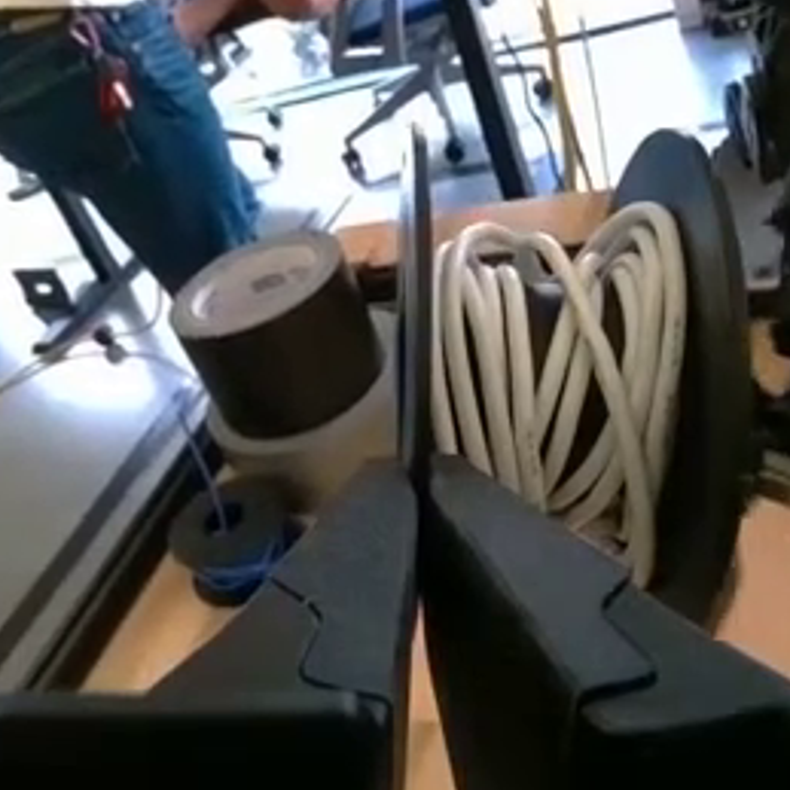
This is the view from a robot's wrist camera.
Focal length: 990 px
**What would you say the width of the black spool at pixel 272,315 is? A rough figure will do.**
Approximately 99 mm

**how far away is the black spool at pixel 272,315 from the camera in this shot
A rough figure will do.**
Approximately 525 mm

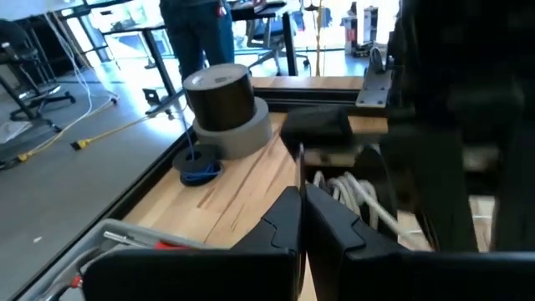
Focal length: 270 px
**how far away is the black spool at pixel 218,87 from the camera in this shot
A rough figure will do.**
Approximately 395 mm

